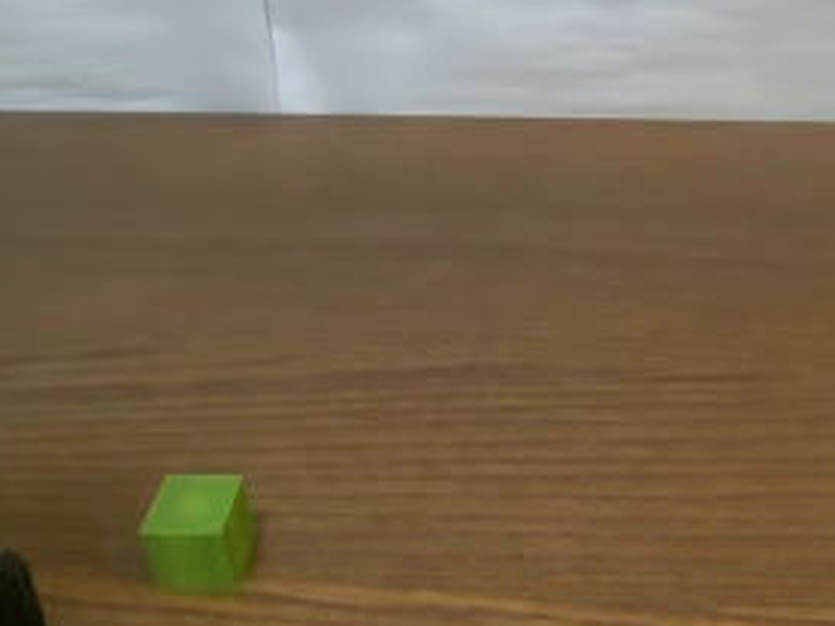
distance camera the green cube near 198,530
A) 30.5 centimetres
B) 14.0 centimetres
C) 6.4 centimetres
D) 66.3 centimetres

A)

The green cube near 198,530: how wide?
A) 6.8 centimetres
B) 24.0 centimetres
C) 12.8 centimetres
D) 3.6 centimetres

D)

